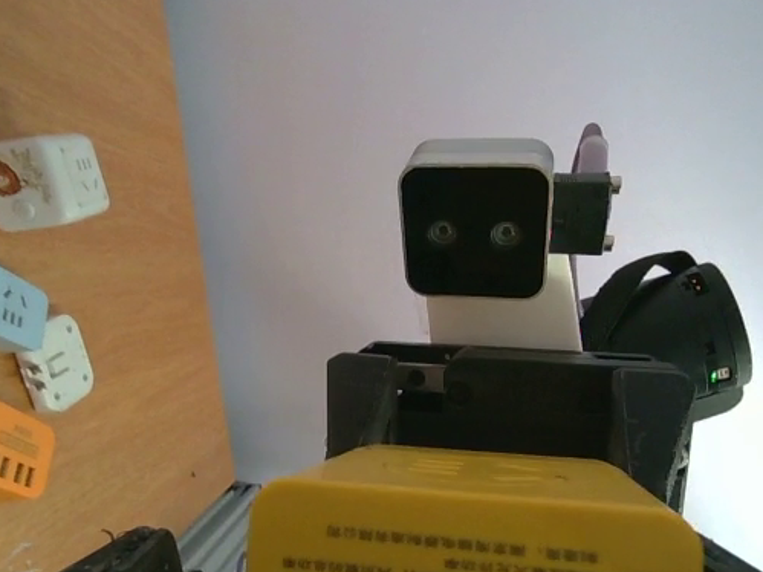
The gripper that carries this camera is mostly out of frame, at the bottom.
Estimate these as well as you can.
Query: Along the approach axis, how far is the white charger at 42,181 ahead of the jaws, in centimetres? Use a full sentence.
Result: Along the tool axis, the white charger at 42,181 sits beyond the tool tip by 32.3 cm.
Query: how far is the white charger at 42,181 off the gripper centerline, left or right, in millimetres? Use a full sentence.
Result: The sideways correction needed to align the end effector with the white charger at 42,181 is 247 mm left.
